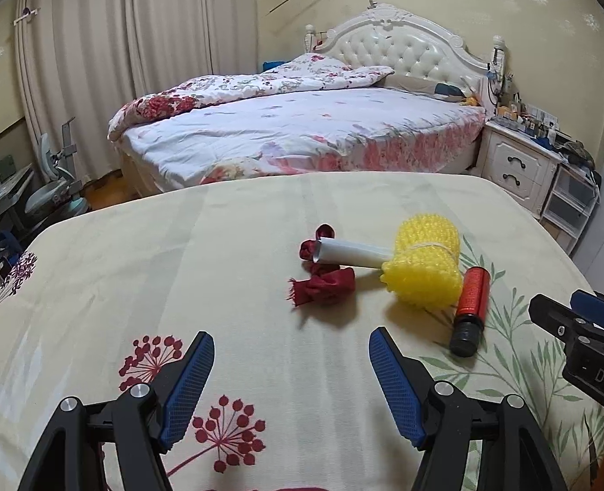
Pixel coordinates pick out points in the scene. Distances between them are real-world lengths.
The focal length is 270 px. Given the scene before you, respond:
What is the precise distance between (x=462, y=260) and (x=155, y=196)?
372 mm

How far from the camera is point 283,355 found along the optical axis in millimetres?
154

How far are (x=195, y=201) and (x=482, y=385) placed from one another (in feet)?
1.092

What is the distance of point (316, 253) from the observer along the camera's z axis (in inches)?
7.14

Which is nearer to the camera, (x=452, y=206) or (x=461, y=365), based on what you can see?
(x=461, y=365)

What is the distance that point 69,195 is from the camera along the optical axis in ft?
4.706

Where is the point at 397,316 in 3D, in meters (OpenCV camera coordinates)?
(0.066, 0.048, 0.174)

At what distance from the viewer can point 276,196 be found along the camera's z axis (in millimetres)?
301

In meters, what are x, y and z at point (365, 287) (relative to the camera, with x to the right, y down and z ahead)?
(0.047, 0.031, 0.194)

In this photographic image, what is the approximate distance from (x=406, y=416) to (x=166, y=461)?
0.126 m

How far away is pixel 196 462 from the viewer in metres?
0.099

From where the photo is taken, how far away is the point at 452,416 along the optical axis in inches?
2.18

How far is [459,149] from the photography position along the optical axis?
1.033 m

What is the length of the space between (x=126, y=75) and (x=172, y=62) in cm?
46.7

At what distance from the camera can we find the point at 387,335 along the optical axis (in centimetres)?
10.3

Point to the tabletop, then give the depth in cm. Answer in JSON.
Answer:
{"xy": [155, 253], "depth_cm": 23.4}

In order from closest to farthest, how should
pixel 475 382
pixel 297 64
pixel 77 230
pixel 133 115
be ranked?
pixel 475 382 < pixel 77 230 < pixel 133 115 < pixel 297 64

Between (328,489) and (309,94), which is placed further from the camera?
(309,94)
